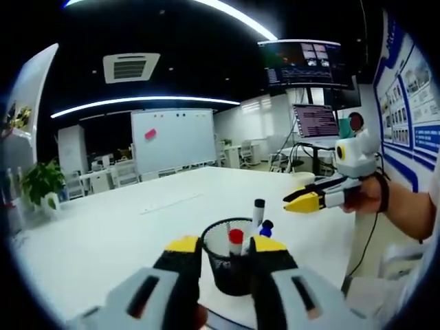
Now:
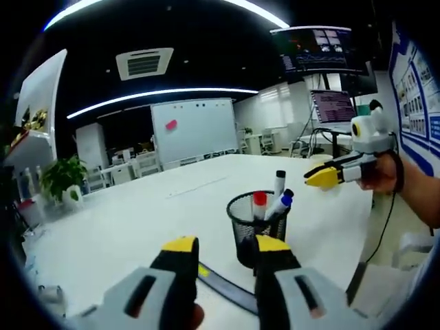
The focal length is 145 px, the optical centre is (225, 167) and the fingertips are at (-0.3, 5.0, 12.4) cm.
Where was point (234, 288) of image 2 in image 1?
[215, 316]
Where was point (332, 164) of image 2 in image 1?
[313, 188]
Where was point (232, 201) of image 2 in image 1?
[208, 229]
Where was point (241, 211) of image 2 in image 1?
[217, 243]
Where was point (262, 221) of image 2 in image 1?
[239, 256]
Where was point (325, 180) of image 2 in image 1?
[306, 205]
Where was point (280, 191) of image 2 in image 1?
[258, 221]
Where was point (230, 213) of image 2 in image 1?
[204, 245]
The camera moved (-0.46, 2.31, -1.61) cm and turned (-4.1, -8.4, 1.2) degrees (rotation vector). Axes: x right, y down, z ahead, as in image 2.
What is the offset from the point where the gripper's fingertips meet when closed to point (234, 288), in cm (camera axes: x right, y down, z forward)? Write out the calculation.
Match in image 1: (215, 316)
Lens distortion: too large to triangulate
Estimated depth ≈ 13.7 cm
Right of the camera ≈ 1.2 cm
Down from the camera ≈ 15.5 cm
Offset = (right, down, depth) - fingertips = (1.2, 15.5, 13.7) - (-0.3, 5.0, 12.4) = (1.5, 10.5, 1.3) cm
Is that point where the fingertips would close? no
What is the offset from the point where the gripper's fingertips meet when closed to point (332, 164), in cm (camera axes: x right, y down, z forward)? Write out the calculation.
Match in image 1: (313, 188)
Lens distortion: too large to triangulate
Estimated depth ≈ 21.4 cm
Right of the camera ≈ 19.9 cm
Down from the camera ≈ -0.5 cm
Offset = (right, down, depth) - fingertips = (19.9, -0.5, 21.4) - (-0.3, 5.0, 12.4) = (20.2, -5.5, 9.0) cm
Is that point where the fingertips would close? no
